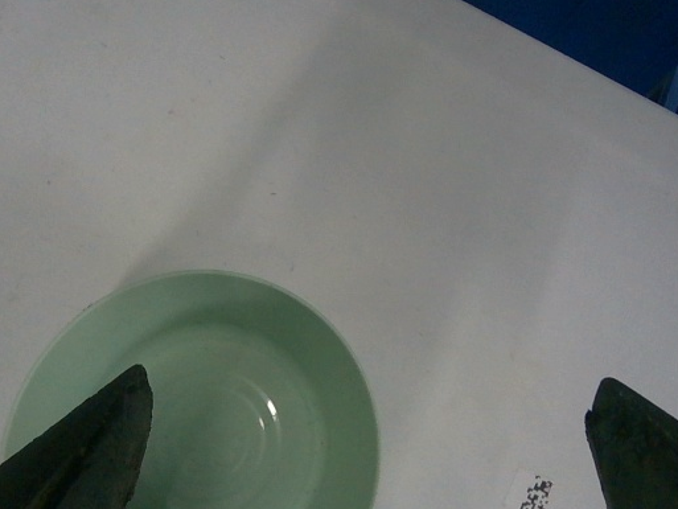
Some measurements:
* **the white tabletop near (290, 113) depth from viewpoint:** 25.8 cm
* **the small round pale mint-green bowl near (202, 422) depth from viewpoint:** 20.8 cm
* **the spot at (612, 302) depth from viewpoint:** 26.3 cm
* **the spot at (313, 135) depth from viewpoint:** 25.7 cm
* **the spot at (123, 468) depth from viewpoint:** 8.6 cm
